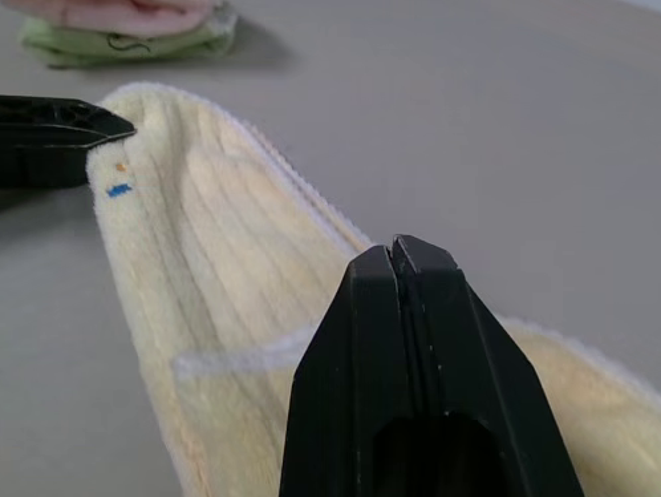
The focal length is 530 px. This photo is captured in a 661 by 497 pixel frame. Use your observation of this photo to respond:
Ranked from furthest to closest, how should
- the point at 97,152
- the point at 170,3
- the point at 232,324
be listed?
the point at 170,3 > the point at 97,152 > the point at 232,324

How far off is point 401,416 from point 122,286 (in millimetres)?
178

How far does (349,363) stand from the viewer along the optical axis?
0.07m

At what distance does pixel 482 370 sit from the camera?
0.207ft

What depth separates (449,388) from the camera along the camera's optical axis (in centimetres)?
6.1

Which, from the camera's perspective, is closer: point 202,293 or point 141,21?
point 202,293

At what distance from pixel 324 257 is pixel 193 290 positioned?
0.06 m

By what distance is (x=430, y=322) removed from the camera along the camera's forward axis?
6.8cm

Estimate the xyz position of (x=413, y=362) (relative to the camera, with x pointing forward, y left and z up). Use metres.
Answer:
(0.066, -0.010, -0.014)

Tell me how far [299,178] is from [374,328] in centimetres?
22.0

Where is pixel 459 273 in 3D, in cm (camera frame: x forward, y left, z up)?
(7.7, -1.9, -0.4)

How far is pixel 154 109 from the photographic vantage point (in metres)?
0.29

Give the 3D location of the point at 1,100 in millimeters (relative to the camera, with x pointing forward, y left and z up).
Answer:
(251, 158, 71)

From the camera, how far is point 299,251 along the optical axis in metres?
0.22

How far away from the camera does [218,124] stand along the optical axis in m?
0.30

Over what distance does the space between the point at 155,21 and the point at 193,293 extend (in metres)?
0.28

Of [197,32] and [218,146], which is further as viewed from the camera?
[197,32]

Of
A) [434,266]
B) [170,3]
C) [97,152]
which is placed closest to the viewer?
[434,266]

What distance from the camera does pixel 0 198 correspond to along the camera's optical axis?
27.4 centimetres

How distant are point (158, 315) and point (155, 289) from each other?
13 millimetres

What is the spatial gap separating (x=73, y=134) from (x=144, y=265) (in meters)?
0.09

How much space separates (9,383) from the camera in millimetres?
192

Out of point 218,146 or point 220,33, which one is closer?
point 218,146
